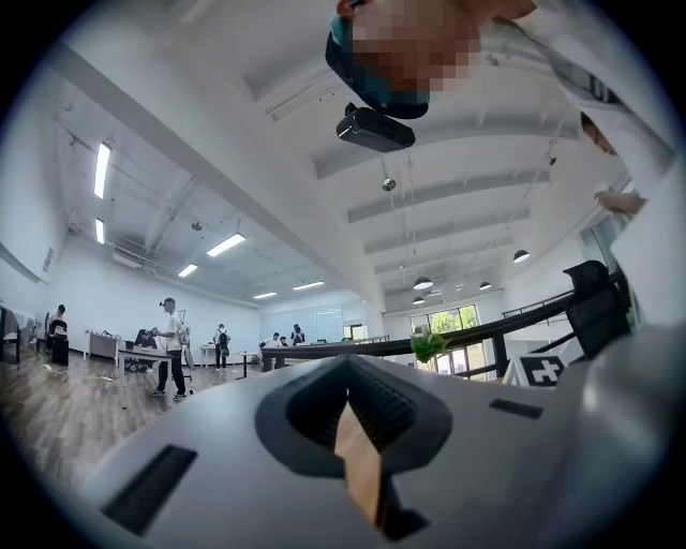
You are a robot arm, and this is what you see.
<question>Looking at this photo, would you say the spot at column 438, row 241 is nearer to the camera than the spot at column 368, row 312?</question>
<answer>yes</answer>
<question>How far off is the spot at column 388, row 284 from whoever took this picture? Report lengths in cm.</question>
<answer>Roughly 676 cm from the viewpoint.</answer>
<question>Roughly how much farther back than the spot at column 200, row 343 is the spot at column 430, row 296? Report lengths in cm.</question>
<answer>Estimated 224 cm.</answer>
<question>Verify: the spot at column 418, row 309 has smaller depth from the camera than the spot at column 264, row 210.</question>
<answer>no</answer>
<question>Find the real distance, not the image one, between the spot at column 368, row 312 and the spot at column 200, row 343. Report lengths in cm.</question>
<answer>approx 604 cm</answer>
<question>Next, the distance between the spot at column 418, row 309 and the spot at column 264, row 210. Report lengths in cm.</question>
<answer>679 cm or so.</answer>
<question>What's the 3D distance the spot at column 388, row 284 to the spot at column 430, row 296? Report lengths in cm.</question>
<answer>Estimated: 192 cm.</answer>
